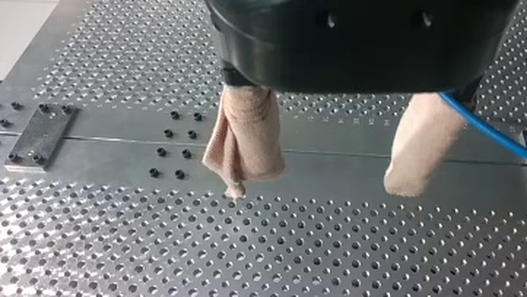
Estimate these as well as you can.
| true length of the small bolted plate at x=31, y=155 | 9.5 cm |
| the small bolted plate at x=31, y=155 observed depth | 53.2 cm |
